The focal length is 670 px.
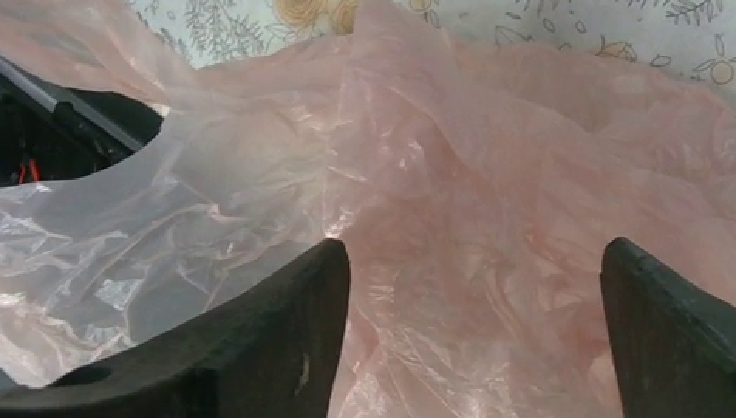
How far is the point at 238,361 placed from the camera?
0.08m

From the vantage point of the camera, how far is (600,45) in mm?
282

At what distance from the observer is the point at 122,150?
0.48 metres

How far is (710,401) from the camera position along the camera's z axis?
72 millimetres

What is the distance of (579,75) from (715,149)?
0.07 meters

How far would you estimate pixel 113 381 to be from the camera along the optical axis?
0.07 m

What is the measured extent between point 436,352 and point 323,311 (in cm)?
3.9

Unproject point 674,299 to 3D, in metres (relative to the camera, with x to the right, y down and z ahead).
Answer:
(0.046, 0.014, 0.095)

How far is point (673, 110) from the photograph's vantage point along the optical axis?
0.847 ft

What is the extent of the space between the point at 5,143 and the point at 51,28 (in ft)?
1.22

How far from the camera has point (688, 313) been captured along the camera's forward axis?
89 mm

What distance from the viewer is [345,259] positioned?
141 millimetres

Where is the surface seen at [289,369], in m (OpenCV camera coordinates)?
(-0.011, 0.023, 0.103)

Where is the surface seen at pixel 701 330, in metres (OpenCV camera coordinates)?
(0.043, 0.016, 0.083)

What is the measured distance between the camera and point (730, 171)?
24.4 centimetres
